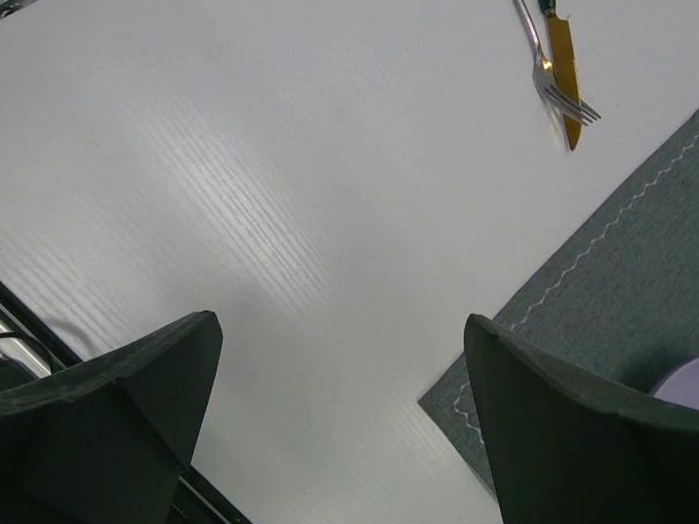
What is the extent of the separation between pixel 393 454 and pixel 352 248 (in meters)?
0.155

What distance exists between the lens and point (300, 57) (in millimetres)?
300

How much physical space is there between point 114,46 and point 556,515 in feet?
1.003

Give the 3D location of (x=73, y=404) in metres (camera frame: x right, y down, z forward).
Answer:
(-0.046, 0.024, 0.073)

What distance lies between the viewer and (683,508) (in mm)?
52

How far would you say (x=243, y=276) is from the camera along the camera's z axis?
28.7 centimetres

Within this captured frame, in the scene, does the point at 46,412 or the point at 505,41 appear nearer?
the point at 46,412

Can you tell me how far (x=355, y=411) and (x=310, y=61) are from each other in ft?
0.799

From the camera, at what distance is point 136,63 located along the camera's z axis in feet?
0.872

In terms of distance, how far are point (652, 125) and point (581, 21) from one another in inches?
4.76

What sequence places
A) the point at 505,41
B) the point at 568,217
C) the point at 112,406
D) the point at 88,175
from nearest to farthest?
the point at 112,406 < the point at 88,175 < the point at 505,41 < the point at 568,217

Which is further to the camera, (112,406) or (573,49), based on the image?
(573,49)

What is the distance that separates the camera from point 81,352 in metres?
0.256

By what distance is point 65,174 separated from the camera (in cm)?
25.3

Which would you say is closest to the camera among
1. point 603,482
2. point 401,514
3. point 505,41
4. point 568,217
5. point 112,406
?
point 603,482

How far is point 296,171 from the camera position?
0.299m

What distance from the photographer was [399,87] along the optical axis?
32.5 centimetres

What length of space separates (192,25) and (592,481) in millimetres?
307

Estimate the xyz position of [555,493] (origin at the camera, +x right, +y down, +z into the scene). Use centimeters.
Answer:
(3.7, 4.2, 7.8)

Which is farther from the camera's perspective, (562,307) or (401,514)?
(562,307)

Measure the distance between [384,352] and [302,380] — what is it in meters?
0.063

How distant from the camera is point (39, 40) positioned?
249 mm

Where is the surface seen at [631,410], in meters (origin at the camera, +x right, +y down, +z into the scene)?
(0.045, 0.024, 0.069)
